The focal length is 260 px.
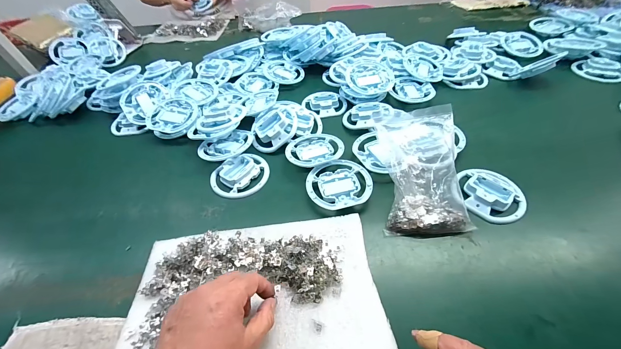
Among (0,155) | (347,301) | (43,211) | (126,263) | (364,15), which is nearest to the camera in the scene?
(347,301)

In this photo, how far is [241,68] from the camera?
715mm

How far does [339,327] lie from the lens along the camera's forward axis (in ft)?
0.982

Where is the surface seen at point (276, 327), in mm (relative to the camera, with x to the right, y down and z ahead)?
(-40, 177, 304)

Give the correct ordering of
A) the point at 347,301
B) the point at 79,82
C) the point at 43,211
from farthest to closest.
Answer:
the point at 79,82 → the point at 43,211 → the point at 347,301

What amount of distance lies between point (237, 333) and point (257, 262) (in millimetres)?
122

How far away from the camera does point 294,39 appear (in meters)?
0.766

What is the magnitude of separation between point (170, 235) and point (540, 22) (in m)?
1.209

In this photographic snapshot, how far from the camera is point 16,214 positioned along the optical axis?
1.548 feet

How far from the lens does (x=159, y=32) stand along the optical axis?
1.014 metres

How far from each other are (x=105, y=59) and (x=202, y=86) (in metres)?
0.442

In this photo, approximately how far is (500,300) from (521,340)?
4.2cm

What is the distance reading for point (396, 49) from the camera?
2.473 ft

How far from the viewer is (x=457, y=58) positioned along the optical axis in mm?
691

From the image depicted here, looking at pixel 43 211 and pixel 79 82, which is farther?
pixel 79 82

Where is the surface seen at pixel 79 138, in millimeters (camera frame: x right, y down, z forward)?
(-562, -88, 635)

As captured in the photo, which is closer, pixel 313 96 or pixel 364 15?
pixel 313 96

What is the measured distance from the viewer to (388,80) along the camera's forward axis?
0.593 m

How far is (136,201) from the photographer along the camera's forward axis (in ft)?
1.521

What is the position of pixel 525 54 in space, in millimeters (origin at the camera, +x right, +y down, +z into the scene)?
(601, -336, 732)

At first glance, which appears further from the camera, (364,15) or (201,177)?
(364,15)

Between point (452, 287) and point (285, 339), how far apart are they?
218 mm

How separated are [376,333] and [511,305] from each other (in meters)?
0.174
